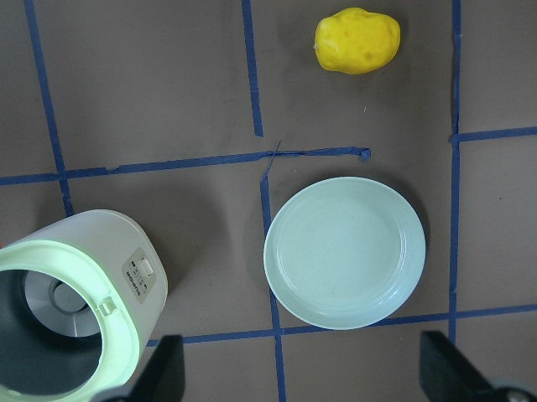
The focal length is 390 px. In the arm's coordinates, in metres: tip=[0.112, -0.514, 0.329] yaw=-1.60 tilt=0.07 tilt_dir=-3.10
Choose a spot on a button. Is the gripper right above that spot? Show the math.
Button: pixel (146, 267)
Spot straight below the gripper: (279, 208)
Error right in the image ≈ -0.148 m
Error up in the image ≈ -0.055 m
Image right, in the arm's axes = (cos(yaw), sin(yaw)) = (cos(-1.60), sin(-1.60)) = (-0.029, -1.000)
Image up, in the arm's axes = (-sin(yaw), cos(yaw)) = (1.000, -0.029)
Move = error right * image right + error up * image up = -0.148 * (-0.029, -1.000) + (-0.055) * (1.000, -0.029) = (-0.051, 0.150) m
New position = tip + move = (0.112, -0.514) + (-0.051, 0.150) = (0.061, -0.364) m
Length of the move = sqrt((-0.051)^2 + 0.150^2) = 0.158 m
Lined up (within 0.02 m)? 0.158 >= 0.02, so no
